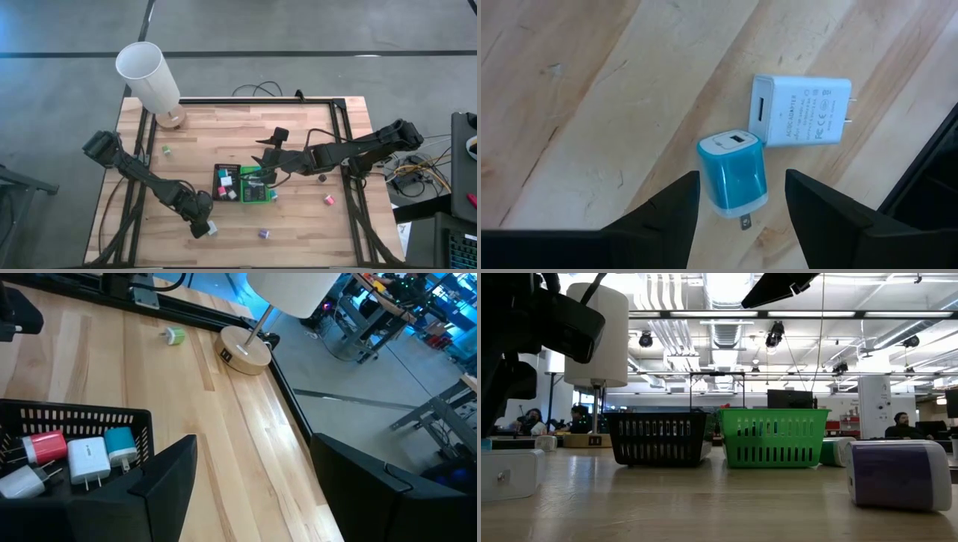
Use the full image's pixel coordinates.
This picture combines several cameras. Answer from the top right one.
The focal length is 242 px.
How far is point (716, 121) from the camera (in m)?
0.130
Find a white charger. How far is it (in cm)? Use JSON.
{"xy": [798, 110], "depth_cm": 11.8}
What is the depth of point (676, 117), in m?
0.122
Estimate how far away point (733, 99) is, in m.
0.129
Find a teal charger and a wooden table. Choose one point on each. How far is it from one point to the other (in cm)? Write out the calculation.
Teal charger: pixel (732, 174), depth ≈ 10.9 cm
Wooden table: pixel (578, 112), depth ≈ 10.6 cm
Gap in the image plane ≈ 7.3 cm
Depth gap = 10.9 − 10.6 = 0.3 cm
Distance = √(gap in the image plane² + depth gap²) = √(7.3² + 0.3²) = 7.3 cm
